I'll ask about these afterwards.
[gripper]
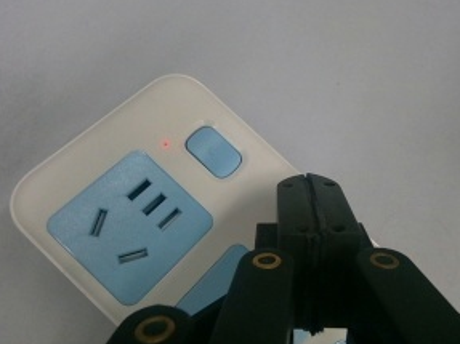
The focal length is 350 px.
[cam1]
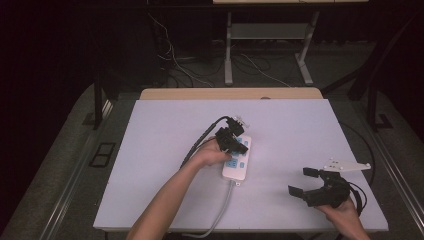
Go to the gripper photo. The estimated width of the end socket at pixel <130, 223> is 0.035 metres.
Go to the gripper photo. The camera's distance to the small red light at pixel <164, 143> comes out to 0.113 metres.
